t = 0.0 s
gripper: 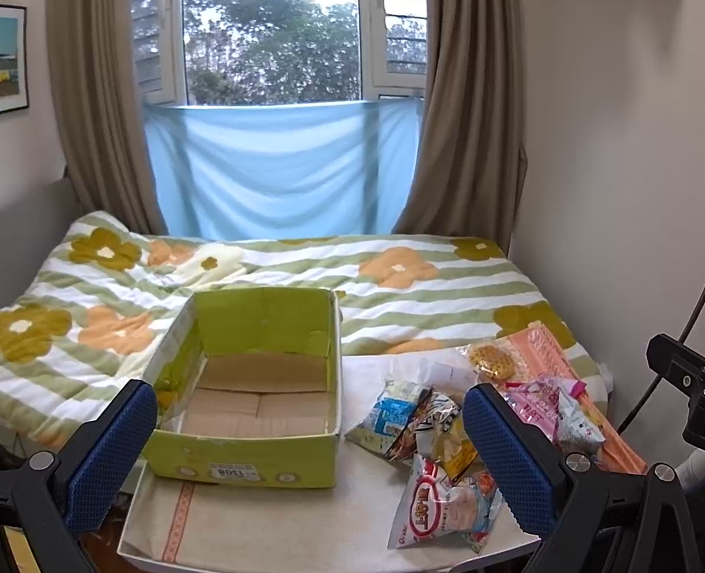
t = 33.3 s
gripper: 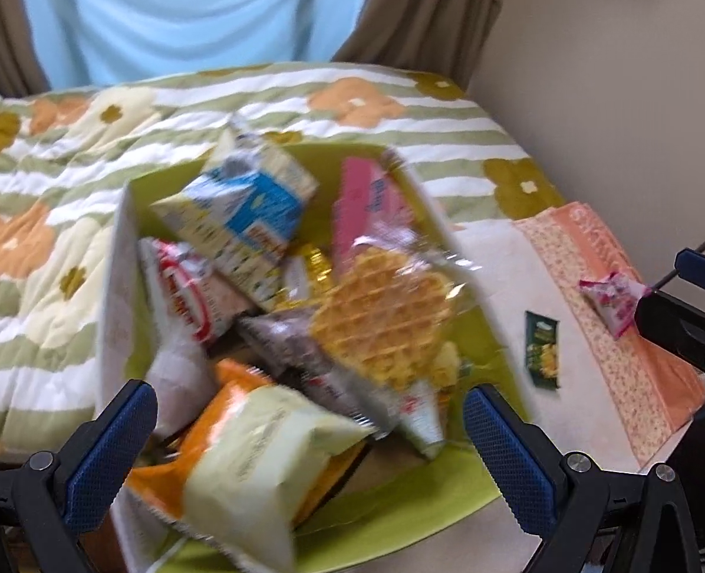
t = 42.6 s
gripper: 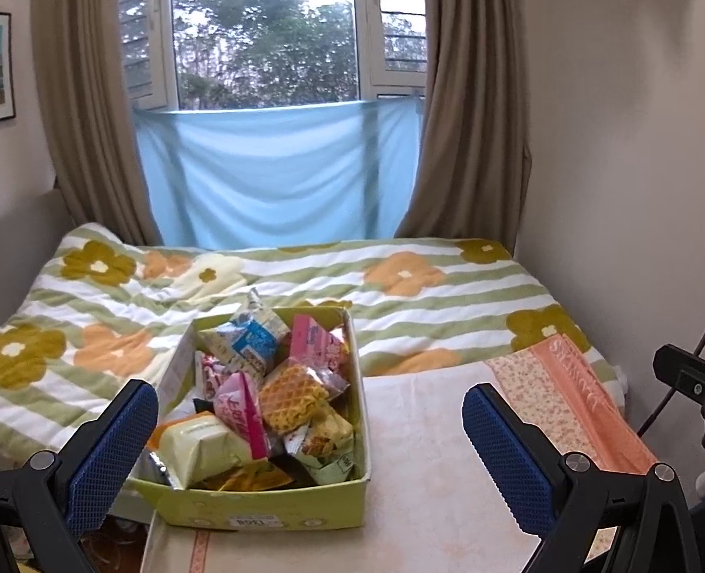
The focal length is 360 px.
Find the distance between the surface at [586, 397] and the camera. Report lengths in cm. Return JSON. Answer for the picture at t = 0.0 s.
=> {"result_cm": 46.1}
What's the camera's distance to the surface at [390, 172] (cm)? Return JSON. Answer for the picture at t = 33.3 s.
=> {"result_cm": 33.3}
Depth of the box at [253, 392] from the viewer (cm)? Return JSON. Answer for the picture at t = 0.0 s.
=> {"result_cm": 54.8}
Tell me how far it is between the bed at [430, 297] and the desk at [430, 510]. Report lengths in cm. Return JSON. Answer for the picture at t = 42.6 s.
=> {"result_cm": 82.5}
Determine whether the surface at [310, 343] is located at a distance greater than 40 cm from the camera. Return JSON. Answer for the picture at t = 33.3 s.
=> {"result": false}
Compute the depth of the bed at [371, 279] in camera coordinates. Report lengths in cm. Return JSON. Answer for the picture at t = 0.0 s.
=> {"result_cm": 126.1}
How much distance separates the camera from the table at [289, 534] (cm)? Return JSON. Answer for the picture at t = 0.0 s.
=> {"result_cm": 34.8}
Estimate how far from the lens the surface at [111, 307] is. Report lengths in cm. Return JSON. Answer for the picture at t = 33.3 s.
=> {"result_cm": 19.5}
